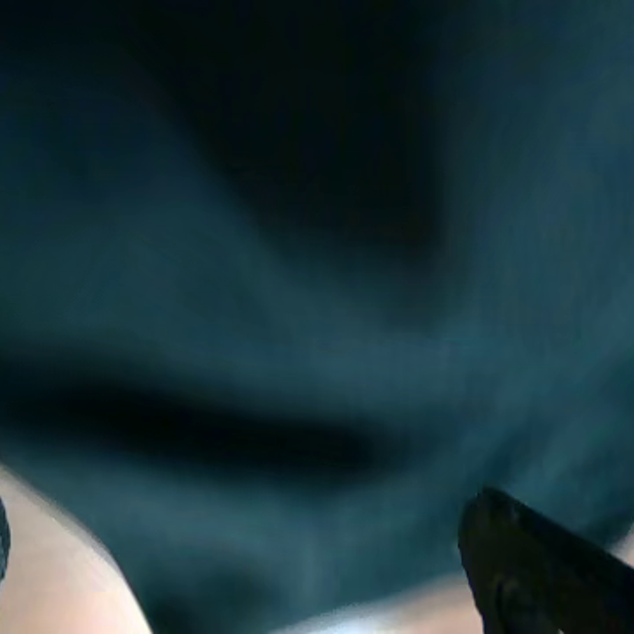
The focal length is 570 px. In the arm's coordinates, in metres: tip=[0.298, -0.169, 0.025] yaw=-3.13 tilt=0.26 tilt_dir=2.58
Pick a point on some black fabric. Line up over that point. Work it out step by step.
Black fabric: at (324, 263)
Going straight down, the gripper lands at: (200, 388)
Gap right in the image ≈ 0.025 m
Gap up in the image ≈ 0.029 m
Image right, in the arm's axes = (cos(yaw), sin(yaw)) = (cos(-3.13), sin(-3.13)) = (-1.000, -0.012)
Image up, in the arm's axes = (-sin(yaw), cos(yaw)) = (0.012, -1.000)
Move = gap right · image right + gap up · image up = 0.025 · (-1.000, -0.012) + 0.029 · (0.012, -1.000) = (-0.025, -0.029) m
Goal = tip + move = (0.298, -0.169) + (-0.025, -0.029) = (0.273, -0.198) m
Distance to move = √((-0.025)² + (-0.029)²) = 0.038 m
Lined up to begin with (within 0.02 m)? 0.038 ≥ 0.02, so no
